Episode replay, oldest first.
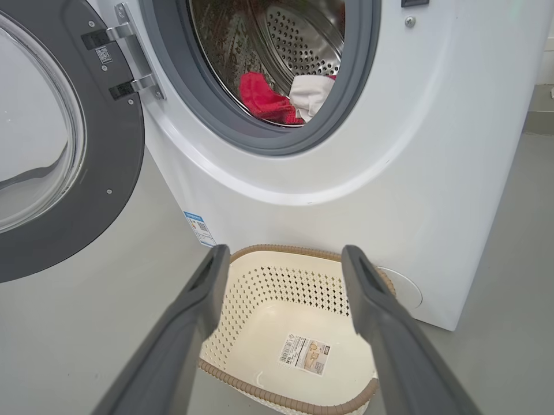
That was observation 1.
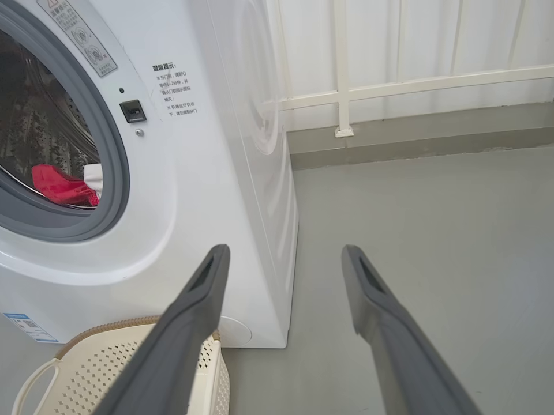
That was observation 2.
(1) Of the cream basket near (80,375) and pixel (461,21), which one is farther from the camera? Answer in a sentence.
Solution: It's pixel (461,21).
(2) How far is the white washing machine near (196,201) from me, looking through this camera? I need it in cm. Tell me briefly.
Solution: 32.9 cm.
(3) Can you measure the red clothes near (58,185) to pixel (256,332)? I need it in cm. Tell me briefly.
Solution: Approximately 41.1 cm.
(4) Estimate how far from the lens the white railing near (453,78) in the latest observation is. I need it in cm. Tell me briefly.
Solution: Roughly 95.5 cm.
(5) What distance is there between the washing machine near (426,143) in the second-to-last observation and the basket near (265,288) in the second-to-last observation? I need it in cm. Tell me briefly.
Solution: Just about 39.2 cm.
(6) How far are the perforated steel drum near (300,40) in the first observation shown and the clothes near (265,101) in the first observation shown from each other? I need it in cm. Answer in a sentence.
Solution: The distance is about 25.5 cm.
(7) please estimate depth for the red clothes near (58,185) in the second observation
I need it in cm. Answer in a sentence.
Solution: It's about 45.2 cm away.
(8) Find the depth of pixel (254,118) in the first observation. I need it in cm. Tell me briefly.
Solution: Somewhere near 47.1 cm.
